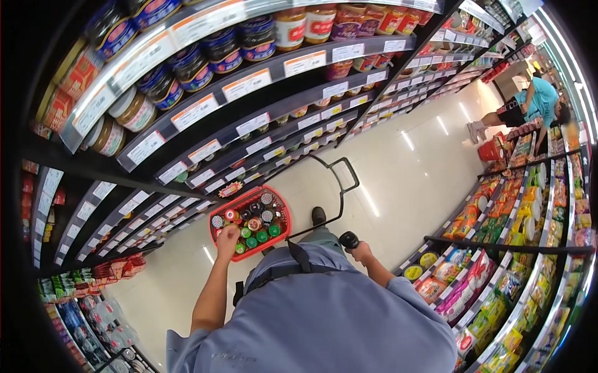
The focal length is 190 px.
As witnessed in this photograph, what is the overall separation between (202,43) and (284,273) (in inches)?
18.22

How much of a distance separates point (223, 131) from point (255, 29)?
289mm

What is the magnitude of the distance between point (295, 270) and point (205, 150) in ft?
1.26

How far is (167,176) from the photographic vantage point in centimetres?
42.9

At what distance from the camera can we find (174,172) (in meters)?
0.44

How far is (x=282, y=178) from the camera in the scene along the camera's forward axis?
1.42 meters

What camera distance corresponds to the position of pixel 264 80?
327 millimetres

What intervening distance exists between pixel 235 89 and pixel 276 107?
0.18 metres

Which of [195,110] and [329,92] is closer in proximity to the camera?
[195,110]

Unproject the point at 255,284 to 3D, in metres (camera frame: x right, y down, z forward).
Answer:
(-0.127, 0.221, 0.374)

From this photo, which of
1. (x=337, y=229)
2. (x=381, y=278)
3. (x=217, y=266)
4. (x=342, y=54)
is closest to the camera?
(x=342, y=54)

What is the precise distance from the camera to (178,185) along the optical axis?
55.4 cm

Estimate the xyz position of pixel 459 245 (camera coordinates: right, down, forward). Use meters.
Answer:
(1.061, 0.435, 1.031)

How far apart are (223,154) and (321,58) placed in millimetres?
460

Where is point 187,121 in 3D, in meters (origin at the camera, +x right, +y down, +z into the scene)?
(-0.243, -0.126, 0.297)

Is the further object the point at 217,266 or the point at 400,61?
the point at 400,61

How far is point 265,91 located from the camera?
40.3 centimetres

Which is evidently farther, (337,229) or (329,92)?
(337,229)

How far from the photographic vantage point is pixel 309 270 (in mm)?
388

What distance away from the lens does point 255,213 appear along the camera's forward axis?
1.11 metres

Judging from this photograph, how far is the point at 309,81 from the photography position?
1.493 feet

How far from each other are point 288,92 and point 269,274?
0.45 metres

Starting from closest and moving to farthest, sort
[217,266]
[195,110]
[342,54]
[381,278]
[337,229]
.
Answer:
[195,110] → [342,54] → [217,266] → [381,278] → [337,229]
